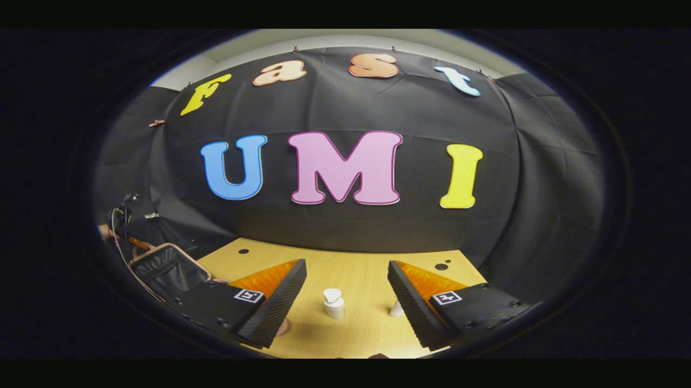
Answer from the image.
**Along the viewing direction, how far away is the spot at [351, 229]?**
591 mm

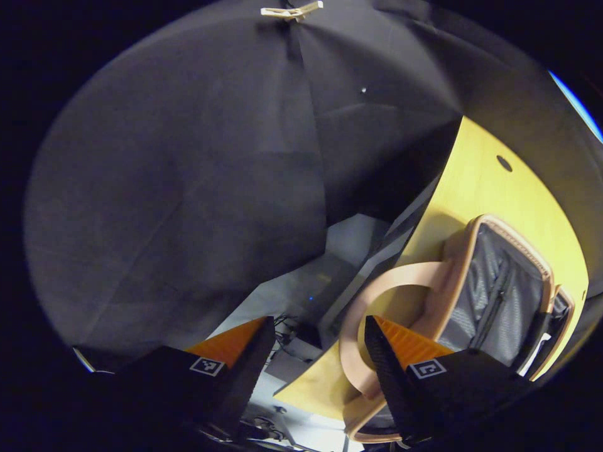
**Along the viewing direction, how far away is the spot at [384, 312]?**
184 mm

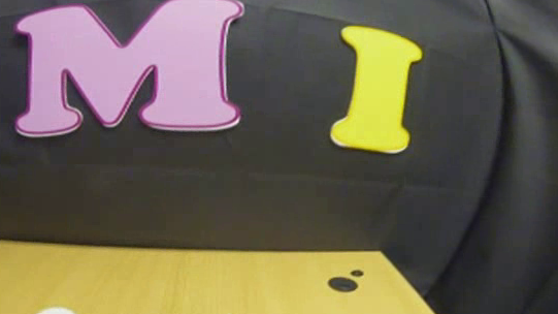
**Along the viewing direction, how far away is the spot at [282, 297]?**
454 mm

